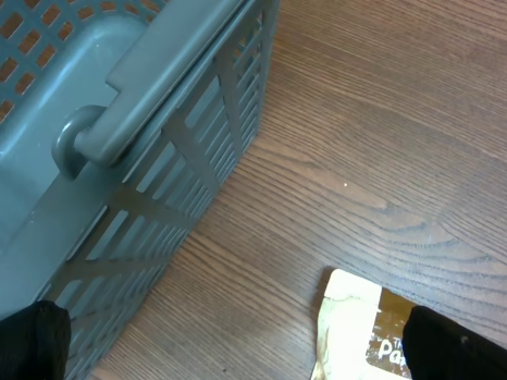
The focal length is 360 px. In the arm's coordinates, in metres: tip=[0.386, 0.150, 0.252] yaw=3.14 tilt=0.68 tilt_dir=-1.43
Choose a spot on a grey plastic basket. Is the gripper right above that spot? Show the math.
Grey plastic basket: pixel (62, 97)
Spot straight below the gripper: (259, 288)
Offset right in the picture: about -0.215 m
Offset up in the picture: about 0.204 m
Picture right, in the arm's axes = (cos(yaw), sin(yaw)) = (cos(3.14), sin(3.14)) = (-1.000, 0.002)
Picture up, in the arm's axes = (-sin(yaw), cos(yaw)) = (-0.002, -1.000)
Move = offset right * picture right + offset up * picture up = -0.215 * (-1.000, 0.002) + 0.204 * (-0.002, -1.000) = (0.215, -0.204) m
Goal = tip + move = (0.386, 0.150) + (0.215, -0.204) = (0.601, -0.054) m
Length of the move = sqrt(0.215^2 + (-0.204)^2) = 0.296 m
Lined up (within 0.02 m)? 0.296 >= 0.02, so no
